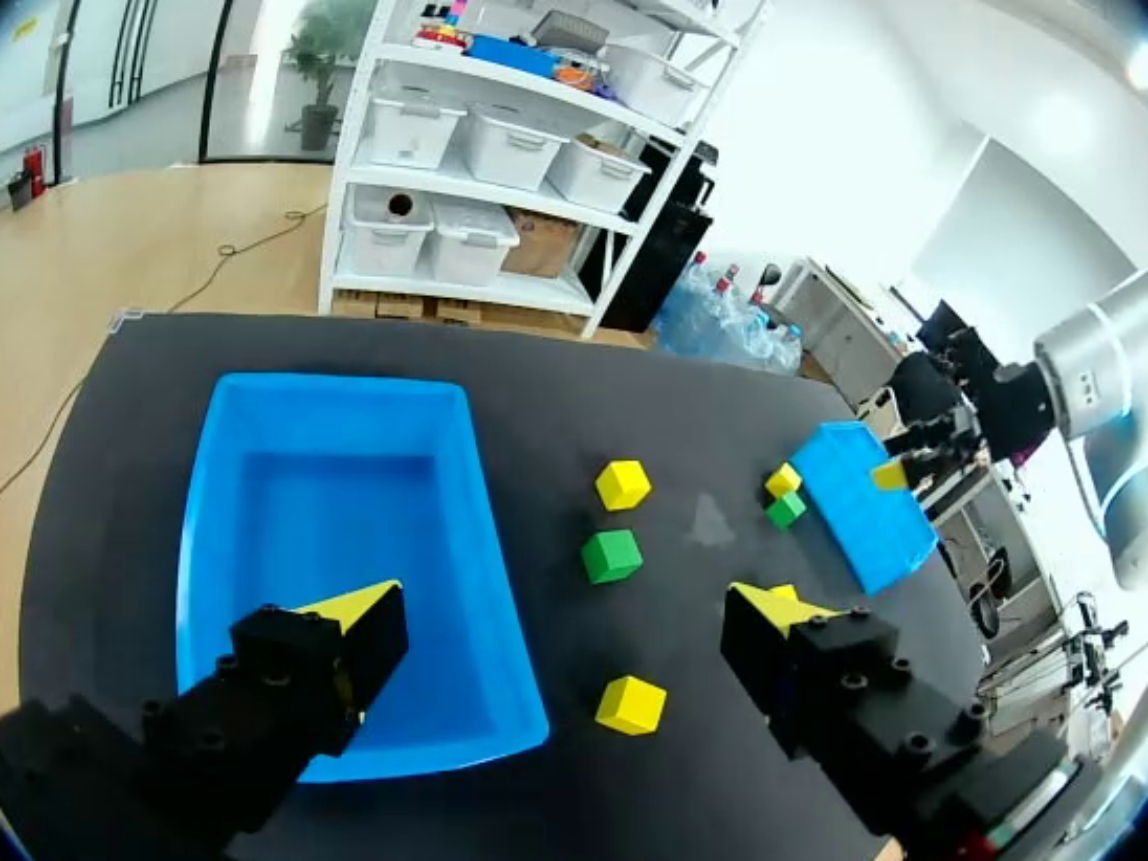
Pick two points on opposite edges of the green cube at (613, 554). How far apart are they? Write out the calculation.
True size ≈ 4.1 cm
Edge pixels: (584, 564), (638, 546)
Size in pixels = √((638 - 584)² + (564 - 546)²) = 57 px
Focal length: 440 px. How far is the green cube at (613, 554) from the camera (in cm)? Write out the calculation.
Distance = focal length × true size / size in pixels = 440 × 4.1 / 57 = 31.6 cm
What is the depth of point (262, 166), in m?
1.94
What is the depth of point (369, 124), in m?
1.16
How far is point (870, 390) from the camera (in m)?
2.48
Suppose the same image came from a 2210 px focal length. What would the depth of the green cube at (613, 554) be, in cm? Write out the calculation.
Distance = focal length × true size / size in pixels = 2210 × 4.1 / 57 = 159.0 cm
